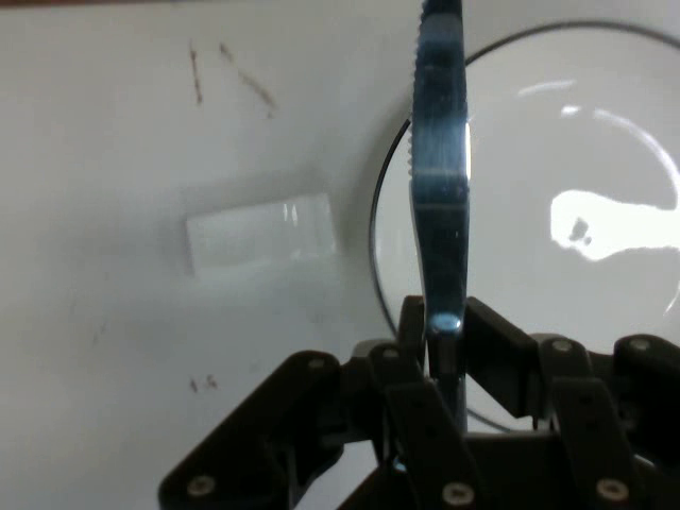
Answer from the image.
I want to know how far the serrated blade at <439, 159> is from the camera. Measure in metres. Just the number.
0.140

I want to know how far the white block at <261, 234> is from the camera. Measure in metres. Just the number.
0.305

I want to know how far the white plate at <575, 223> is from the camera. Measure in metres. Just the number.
0.309

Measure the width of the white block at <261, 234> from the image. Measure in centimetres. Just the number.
2.8

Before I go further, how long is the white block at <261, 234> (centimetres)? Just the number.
7.0

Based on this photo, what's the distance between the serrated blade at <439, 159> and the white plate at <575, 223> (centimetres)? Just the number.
19.1

